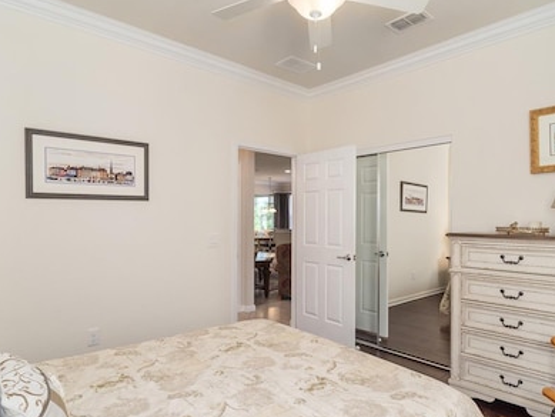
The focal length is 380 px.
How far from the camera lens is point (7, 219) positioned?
8.45 feet

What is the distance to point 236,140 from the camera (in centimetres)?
382

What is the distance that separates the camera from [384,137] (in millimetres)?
3759

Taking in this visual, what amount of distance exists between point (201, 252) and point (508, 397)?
2.66 metres

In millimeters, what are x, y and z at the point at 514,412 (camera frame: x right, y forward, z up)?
(1667, 2520, -1430)

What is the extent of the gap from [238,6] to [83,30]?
4.84ft

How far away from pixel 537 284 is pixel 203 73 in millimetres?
3183

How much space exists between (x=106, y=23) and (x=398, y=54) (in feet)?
8.03

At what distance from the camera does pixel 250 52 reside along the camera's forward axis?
347 cm

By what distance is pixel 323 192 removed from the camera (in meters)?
4.02

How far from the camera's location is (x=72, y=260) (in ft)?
9.22

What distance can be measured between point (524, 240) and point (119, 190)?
297cm

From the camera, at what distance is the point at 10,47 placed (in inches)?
104

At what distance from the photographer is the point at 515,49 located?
2.91 m

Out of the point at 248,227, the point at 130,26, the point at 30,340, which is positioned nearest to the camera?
the point at 30,340

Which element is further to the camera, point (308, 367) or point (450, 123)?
point (450, 123)

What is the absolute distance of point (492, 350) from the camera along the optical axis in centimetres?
256

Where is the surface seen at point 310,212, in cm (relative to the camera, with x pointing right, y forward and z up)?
(37, 416, -5)

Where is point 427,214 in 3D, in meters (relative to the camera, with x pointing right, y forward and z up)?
(2.55, 6.32, -0.12)

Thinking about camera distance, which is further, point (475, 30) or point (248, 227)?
point (248, 227)

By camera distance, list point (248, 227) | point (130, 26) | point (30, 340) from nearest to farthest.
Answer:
1. point (30, 340)
2. point (130, 26)
3. point (248, 227)

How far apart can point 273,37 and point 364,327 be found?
3.15 m
